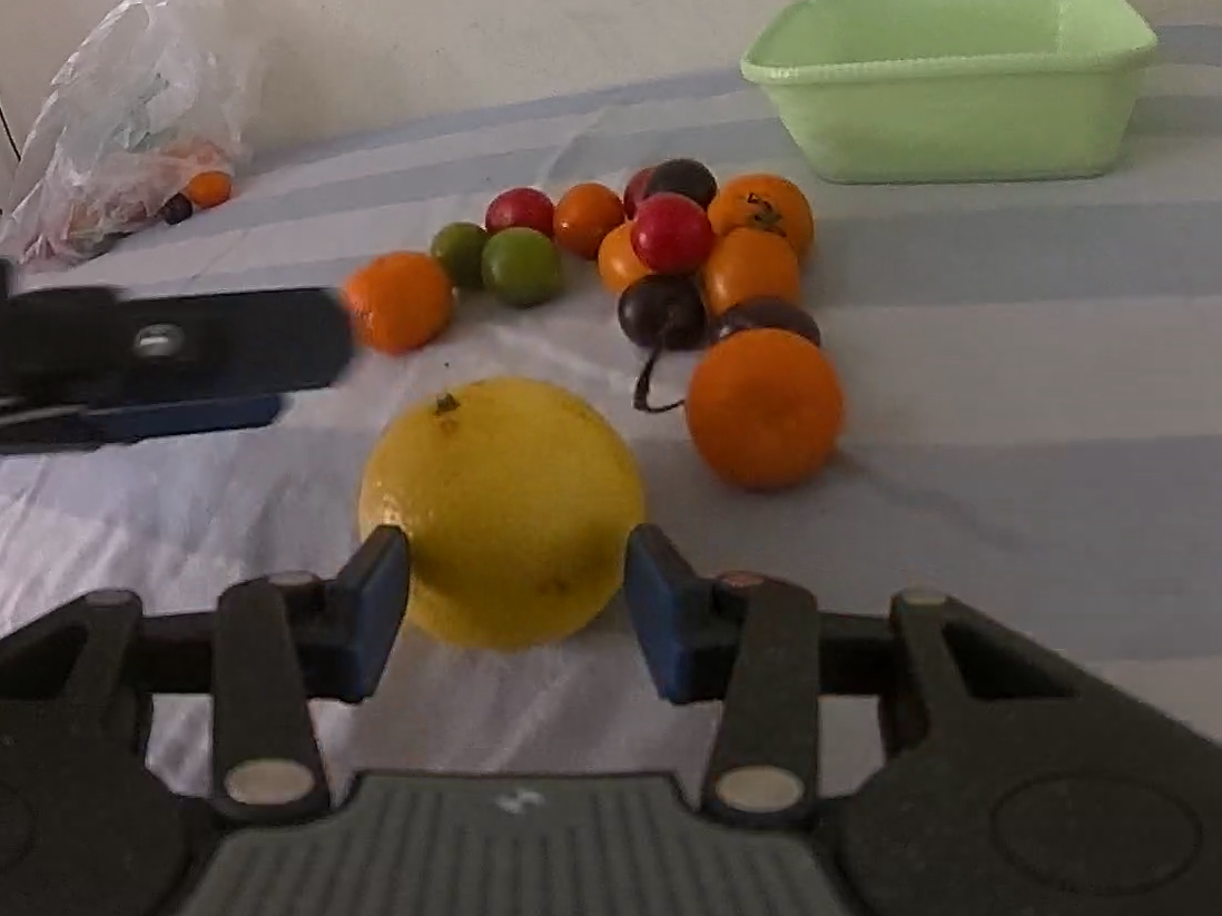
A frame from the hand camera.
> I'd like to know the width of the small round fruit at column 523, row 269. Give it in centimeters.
2.9 cm
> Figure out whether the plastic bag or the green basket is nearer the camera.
The green basket
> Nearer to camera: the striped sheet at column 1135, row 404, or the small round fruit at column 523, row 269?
The striped sheet
